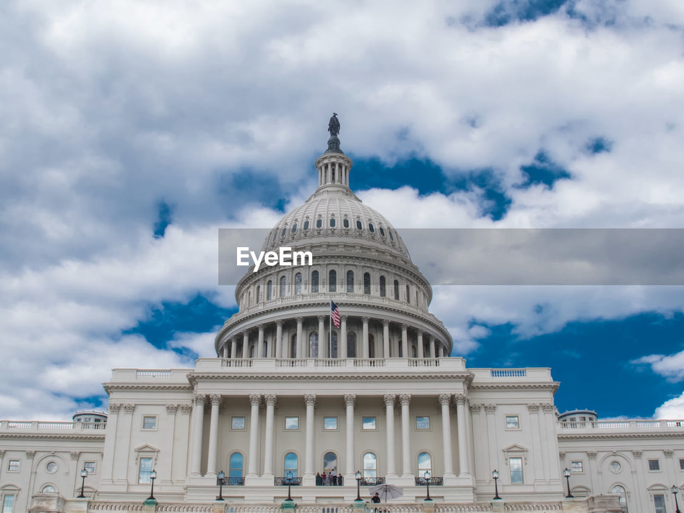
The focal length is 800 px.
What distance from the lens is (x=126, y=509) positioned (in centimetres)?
4643

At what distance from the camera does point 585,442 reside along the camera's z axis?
78.2m

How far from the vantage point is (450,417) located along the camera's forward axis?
65.8m

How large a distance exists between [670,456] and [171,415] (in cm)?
4767

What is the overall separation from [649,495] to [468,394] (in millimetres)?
23624

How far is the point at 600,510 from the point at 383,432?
22.7m

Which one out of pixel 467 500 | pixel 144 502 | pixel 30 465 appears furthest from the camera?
pixel 30 465

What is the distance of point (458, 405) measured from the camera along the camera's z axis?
6409 cm

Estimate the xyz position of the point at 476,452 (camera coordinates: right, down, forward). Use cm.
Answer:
(1090, 1590, 6455)

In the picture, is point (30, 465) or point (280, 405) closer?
point (280, 405)

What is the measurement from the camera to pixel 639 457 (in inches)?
3053

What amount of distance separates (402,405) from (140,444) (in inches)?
850

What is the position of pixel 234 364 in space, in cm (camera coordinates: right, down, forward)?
(-902, 910, 6697)

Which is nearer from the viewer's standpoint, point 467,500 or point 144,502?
point 144,502

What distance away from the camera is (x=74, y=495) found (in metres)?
75.4

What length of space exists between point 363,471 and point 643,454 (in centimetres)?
3081

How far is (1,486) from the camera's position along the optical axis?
77217 millimetres

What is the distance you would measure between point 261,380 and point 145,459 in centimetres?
1129

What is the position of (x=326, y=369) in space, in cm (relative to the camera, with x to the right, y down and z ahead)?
(-129, 932, 6542)

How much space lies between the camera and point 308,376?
213 feet

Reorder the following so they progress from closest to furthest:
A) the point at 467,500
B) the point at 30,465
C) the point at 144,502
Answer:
the point at 144,502 → the point at 467,500 → the point at 30,465

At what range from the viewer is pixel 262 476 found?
61902 mm

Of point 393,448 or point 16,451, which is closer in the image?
point 393,448
